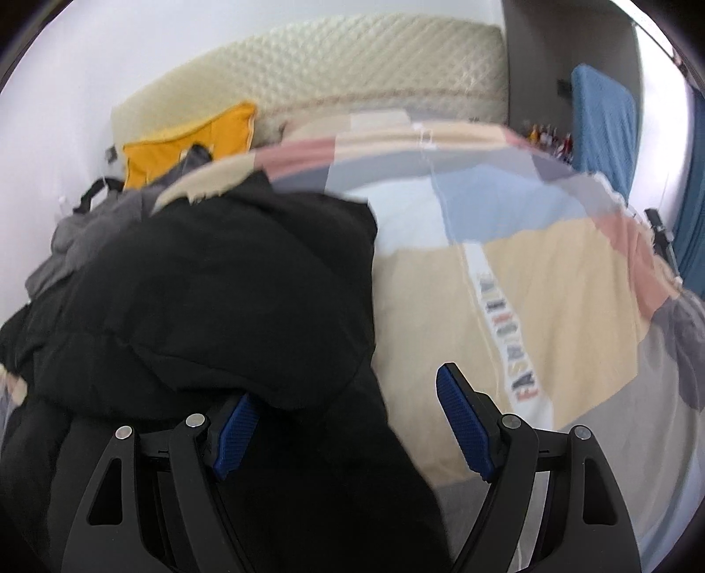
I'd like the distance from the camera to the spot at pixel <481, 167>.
roughly 0.398 m
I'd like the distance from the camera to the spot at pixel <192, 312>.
roughly 0.101 m
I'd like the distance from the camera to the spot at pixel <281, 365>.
roughly 0.100 m
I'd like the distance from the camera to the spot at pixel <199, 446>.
roughly 0.061 m
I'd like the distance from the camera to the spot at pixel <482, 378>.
roughly 0.168 m
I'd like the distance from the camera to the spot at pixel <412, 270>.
roughly 0.270 m
